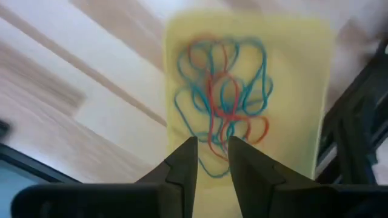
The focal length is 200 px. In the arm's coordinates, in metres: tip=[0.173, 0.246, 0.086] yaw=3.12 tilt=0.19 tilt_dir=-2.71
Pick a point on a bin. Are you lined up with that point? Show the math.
Bin: at (303, 72)
Spot straight below the gripper: (188, 101)
Offset right in the image ≈ 0.133 m
Offset up in the image ≈ 0.029 m
Image right, in the arm's axes = (cos(yaw), sin(yaw)) = (cos(3.12), sin(3.12)) = (-1.000, 0.022)
Image up, in the arm's axes = (-sin(yaw), cos(yaw)) = (-0.022, -1.000)
Move = offset right × image right + offset up × image up = 0.133 × (-1.000, 0.022) + 0.029 × (-0.022, -1.000) = (-0.134, -0.026) m
New position = tip + move = (0.173, 0.246) + (-0.134, -0.026) = (0.039, 0.220) m
Length of the move = √((-0.134)² + (-0.026)²) = 0.136 m
Lined up (within 0.02 m)? 0.136 ≥ 0.02, so no
